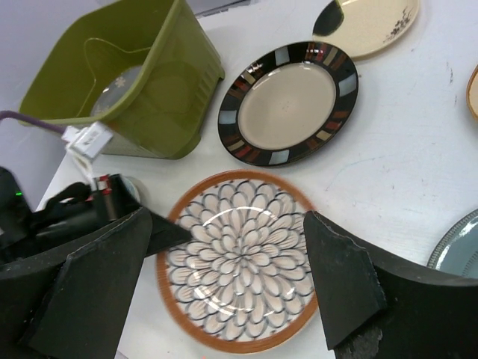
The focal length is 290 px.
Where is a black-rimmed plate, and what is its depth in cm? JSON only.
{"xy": [289, 102], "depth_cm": 45.1}
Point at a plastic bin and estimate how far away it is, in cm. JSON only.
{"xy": [184, 50], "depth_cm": 45.2}
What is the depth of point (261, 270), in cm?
34.8
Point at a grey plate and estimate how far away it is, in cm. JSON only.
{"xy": [455, 254], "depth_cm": 27.7}
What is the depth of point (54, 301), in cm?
7.2
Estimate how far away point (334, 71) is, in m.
0.42
